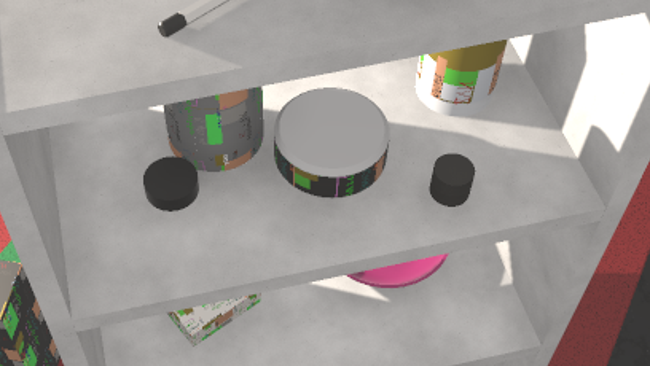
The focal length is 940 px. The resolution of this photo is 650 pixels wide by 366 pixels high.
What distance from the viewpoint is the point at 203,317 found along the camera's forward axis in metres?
0.851

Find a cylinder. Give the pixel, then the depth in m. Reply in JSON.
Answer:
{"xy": [451, 180], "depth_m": 0.679}

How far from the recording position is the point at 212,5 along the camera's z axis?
0.498 meters

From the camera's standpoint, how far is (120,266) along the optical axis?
657 millimetres

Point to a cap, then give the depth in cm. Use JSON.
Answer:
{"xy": [171, 183], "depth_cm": 68.4}

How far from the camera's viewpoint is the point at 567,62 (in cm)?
71.1

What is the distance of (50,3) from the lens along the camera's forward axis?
0.503 metres
